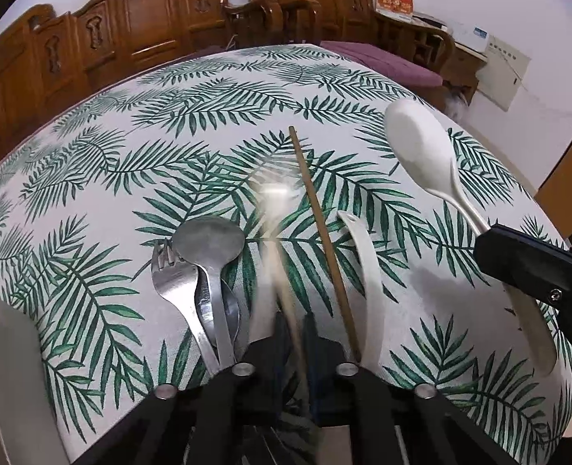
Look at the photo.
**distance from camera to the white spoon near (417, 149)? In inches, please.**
I'd say 3.8 inches.

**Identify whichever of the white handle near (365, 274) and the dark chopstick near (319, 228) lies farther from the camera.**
The dark chopstick sits farther back.

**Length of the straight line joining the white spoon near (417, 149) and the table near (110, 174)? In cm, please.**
That's roughly 25.7 centimetres.

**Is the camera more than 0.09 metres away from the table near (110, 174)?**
Yes.

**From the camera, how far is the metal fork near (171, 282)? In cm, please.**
12.4 centimetres or so.

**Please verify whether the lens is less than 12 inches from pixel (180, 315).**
Yes.

